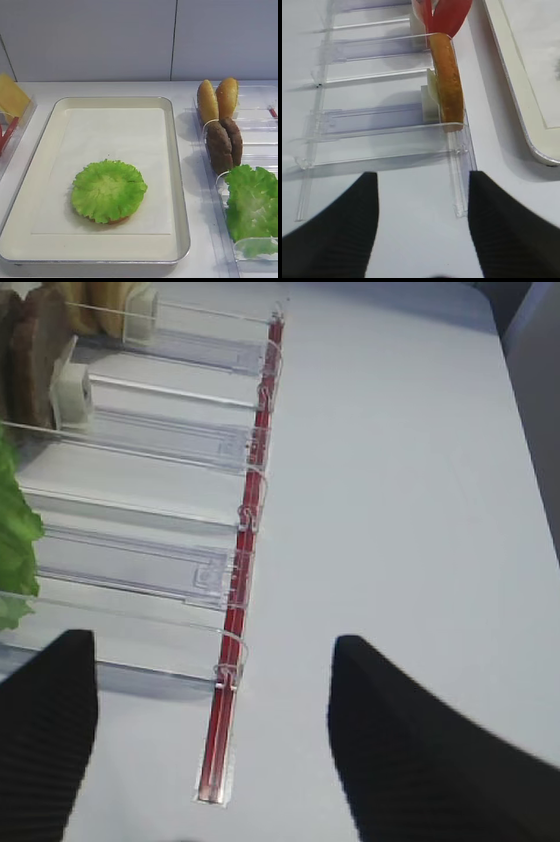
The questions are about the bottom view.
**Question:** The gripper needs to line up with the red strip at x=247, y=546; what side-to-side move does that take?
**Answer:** Maybe 18 millimetres to the right.

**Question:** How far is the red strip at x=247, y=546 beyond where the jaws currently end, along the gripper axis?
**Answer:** About 223 millimetres.

